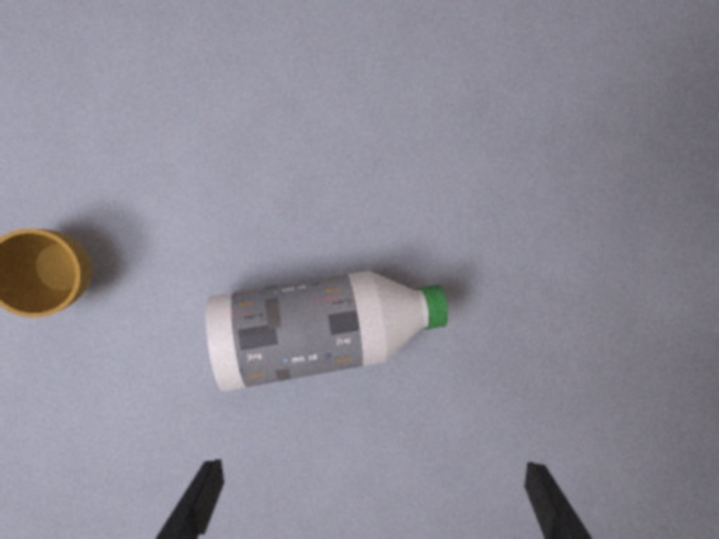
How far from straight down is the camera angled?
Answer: 10 deg.
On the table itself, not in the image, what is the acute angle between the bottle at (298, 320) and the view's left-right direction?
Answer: 8 deg.
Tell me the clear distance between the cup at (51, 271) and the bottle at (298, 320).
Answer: 7.6 centimetres.
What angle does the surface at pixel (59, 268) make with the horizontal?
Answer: 0 deg.
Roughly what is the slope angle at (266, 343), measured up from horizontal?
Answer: 4 deg.
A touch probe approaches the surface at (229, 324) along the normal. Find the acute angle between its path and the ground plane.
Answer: 59 deg.
